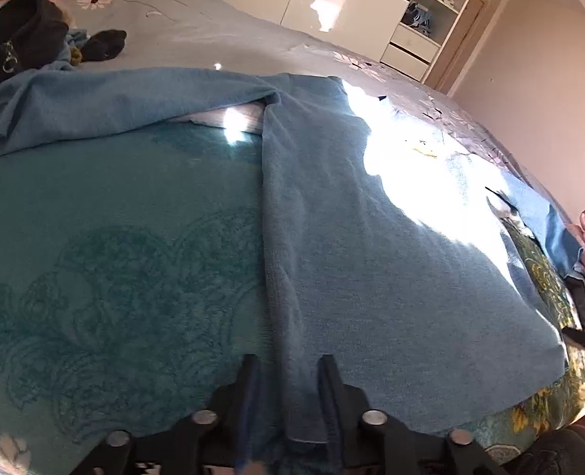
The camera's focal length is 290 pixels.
[INFO] the spot at x=215, y=351 range from camera (centimetres): 12
[INFO] the spot at x=257, y=409 depth value (centimetres): 11
[INFO] camera-nearest of the spot at x=231, y=144 and the spot at x=332, y=293: spot at x=332, y=293
[INFO] extra camera distance the spot at x=70, y=102 compared to the spot at x=398, y=374 (centimetres): 6
[INFO] the spot at x=301, y=287 observed depth (centimetres): 15
[INFO] the spot at x=257, y=409 distance from the spot at x=301, y=287 (centimetres): 7
[INFO] the spot at x=332, y=293 ↔ the spot at x=231, y=144 distance (centimetres): 16
